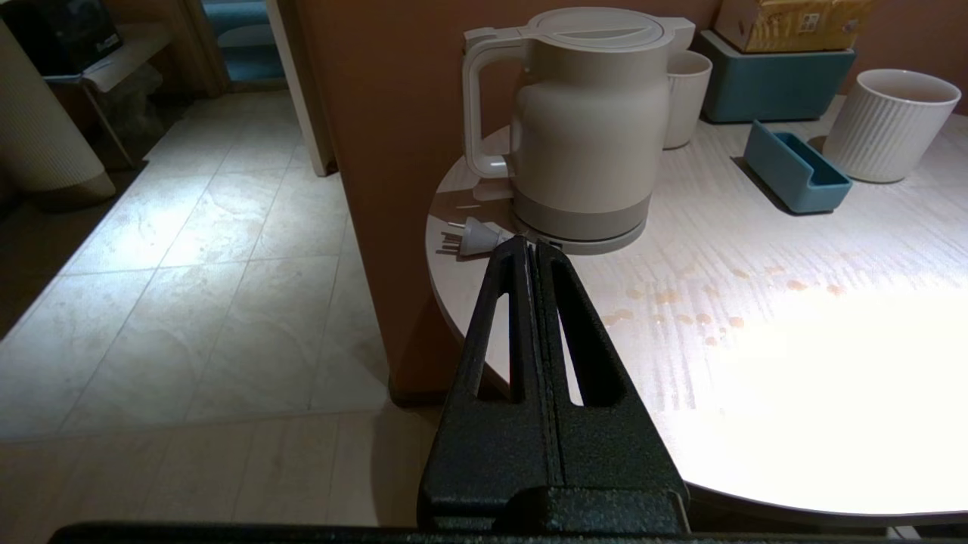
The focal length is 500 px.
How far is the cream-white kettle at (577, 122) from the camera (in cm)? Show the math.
Actual size ≈ 17.6 cm
Edge pixels: (463, 110), (664, 132)
Apparent size = √((664 − 463)² + (132 − 110)²) = 202 px
Distance = focal length × actual size / apparent size = 500 × 17.6 / 202 = 43.6 cm
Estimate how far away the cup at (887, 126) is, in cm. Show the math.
Actual size ≈ 13.1 cm
Edge pixels: (860, 179), (916, 72)
Apparent size = √((916 − 860)² + (179 − 72)²) = 121 px
Distance = focal length × actual size / apparent size = 500 × 13.1 / 121 = 54.1 cm
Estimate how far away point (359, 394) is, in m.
1.240
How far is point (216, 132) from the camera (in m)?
2.262
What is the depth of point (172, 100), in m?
2.495
